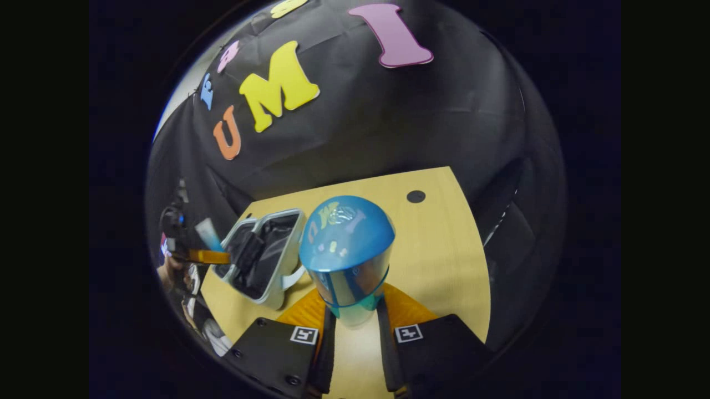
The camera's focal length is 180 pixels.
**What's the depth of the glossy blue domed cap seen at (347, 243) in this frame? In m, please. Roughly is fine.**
About 0.07m from the camera.

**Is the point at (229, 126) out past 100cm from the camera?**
nope

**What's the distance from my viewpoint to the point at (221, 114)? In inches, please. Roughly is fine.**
That's 20in.

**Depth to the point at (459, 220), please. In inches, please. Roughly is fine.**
Close to 16in.

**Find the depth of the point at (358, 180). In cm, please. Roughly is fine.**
Estimated at 69cm.

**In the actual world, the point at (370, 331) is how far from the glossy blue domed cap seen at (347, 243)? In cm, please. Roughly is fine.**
Roughly 32cm.

